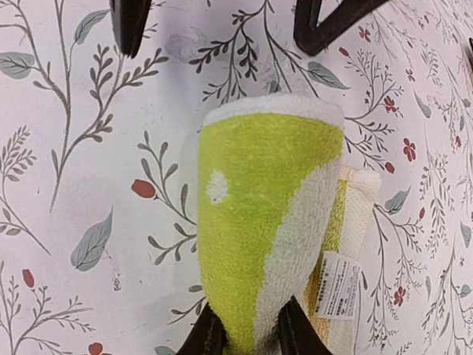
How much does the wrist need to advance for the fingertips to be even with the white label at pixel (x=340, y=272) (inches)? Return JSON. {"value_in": 0.7}
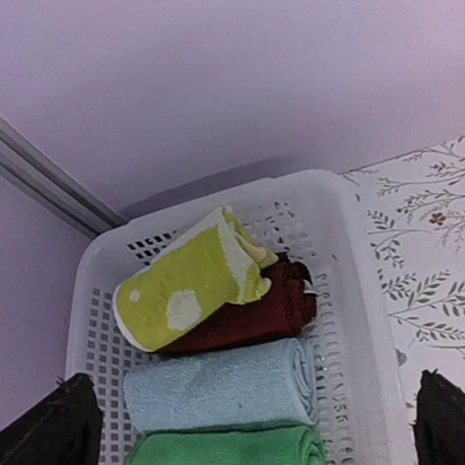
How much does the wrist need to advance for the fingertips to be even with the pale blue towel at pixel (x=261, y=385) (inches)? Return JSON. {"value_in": 4.6}
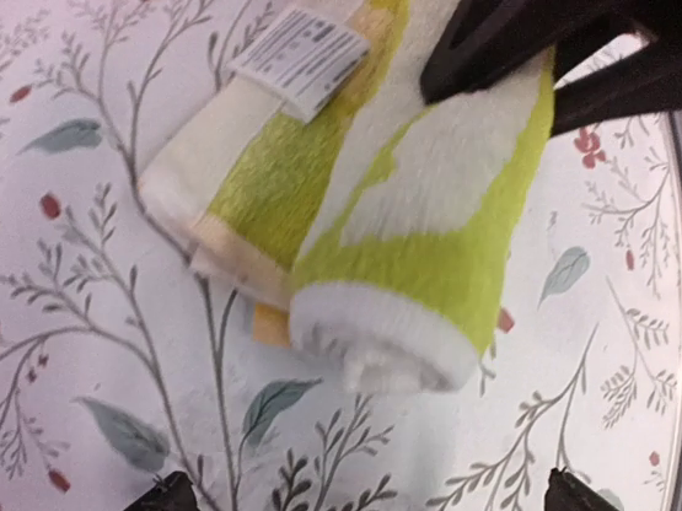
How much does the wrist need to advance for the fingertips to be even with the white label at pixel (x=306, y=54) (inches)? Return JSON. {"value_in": 2.5}
